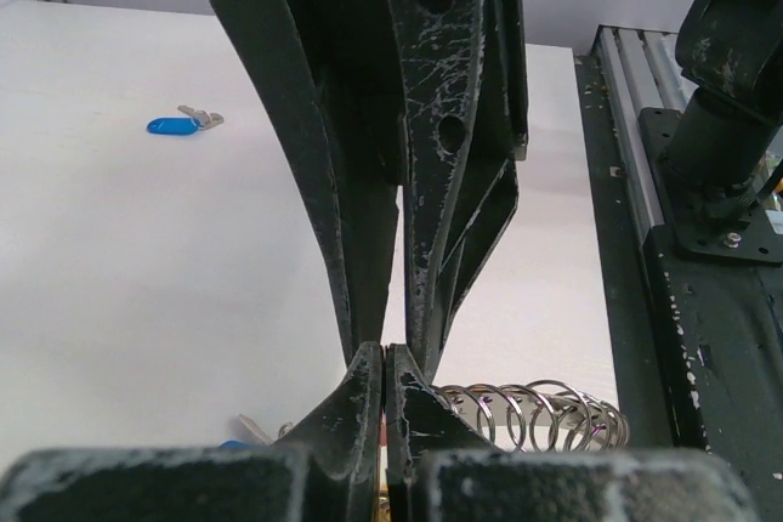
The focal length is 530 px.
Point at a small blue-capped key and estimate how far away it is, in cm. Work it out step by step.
Pixel: (168, 126)
Opposite edges: (147, 127), (199, 125)
Span in the image = √((199 - 147)² + (127 - 125)²) = 52 px
Actual span ≈ 4.5 cm
Depth = focal length × actual span / span in the image = 530 × 4.5 / 52 = 45.9 cm
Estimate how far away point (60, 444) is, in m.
0.259
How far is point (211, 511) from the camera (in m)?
0.031
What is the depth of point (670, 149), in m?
0.403
